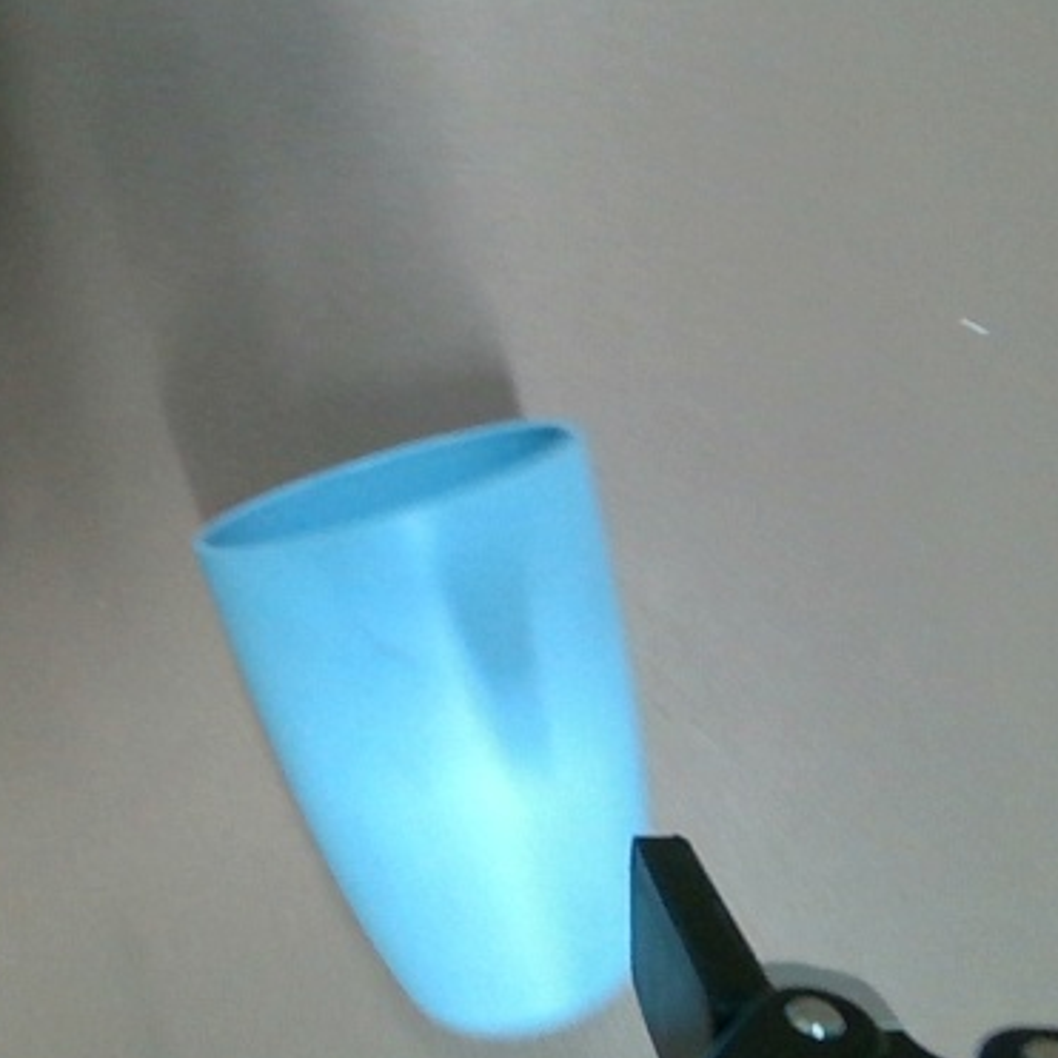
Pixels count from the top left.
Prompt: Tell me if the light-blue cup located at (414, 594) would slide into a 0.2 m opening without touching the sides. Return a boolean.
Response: true

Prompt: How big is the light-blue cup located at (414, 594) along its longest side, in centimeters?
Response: 12

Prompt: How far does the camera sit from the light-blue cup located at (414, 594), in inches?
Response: 8

